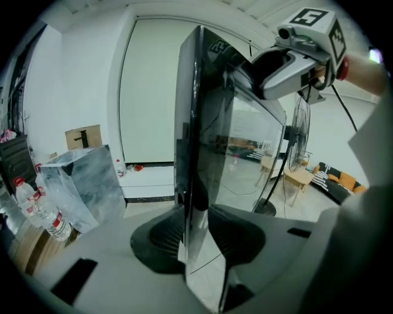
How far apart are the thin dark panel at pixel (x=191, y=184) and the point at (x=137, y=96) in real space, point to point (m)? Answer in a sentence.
The straight-line distance between the thin dark panel at pixel (x=191, y=184) and the point at (x=137, y=96) is 1.192 m.
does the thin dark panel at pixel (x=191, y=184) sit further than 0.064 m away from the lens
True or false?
true
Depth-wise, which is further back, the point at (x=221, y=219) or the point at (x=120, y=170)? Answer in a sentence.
As for the point at (x=221, y=219) and the point at (x=120, y=170), the farther away is the point at (x=120, y=170).
